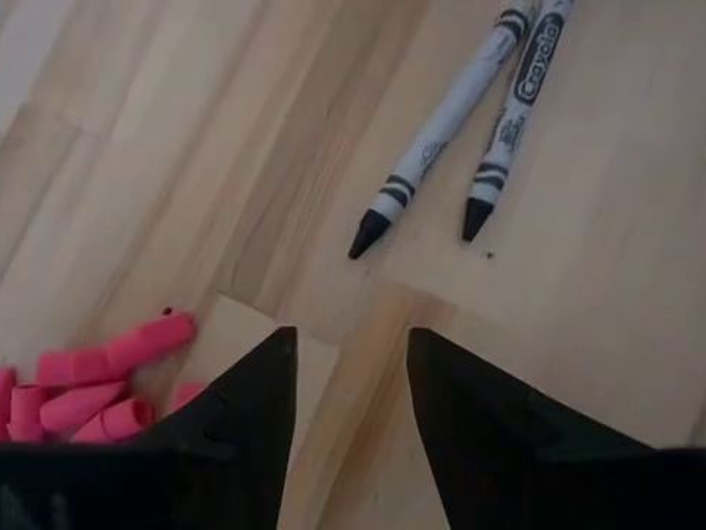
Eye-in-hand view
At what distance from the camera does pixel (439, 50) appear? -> 15.0 cm
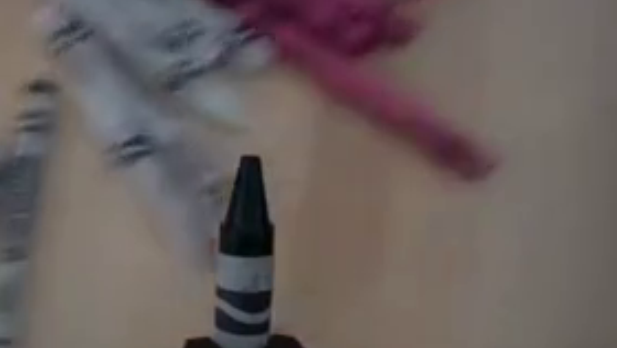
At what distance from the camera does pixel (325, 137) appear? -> 20.0 cm
